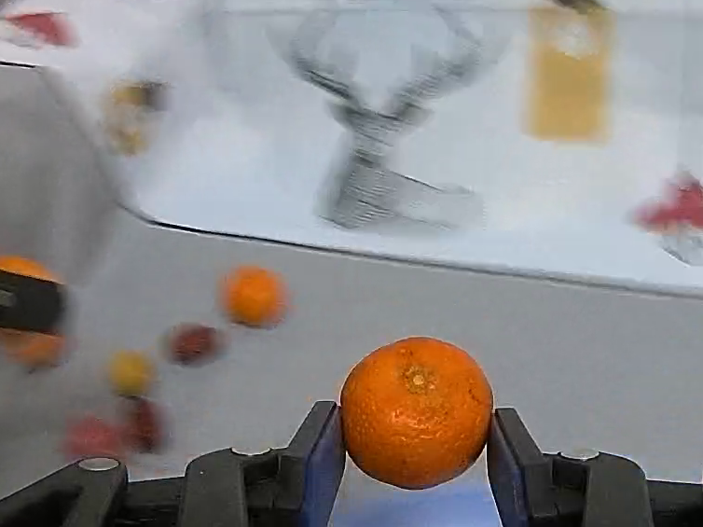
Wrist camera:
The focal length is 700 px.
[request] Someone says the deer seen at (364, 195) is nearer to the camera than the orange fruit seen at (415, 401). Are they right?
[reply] no
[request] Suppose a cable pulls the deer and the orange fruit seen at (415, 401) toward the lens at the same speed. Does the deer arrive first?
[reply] no
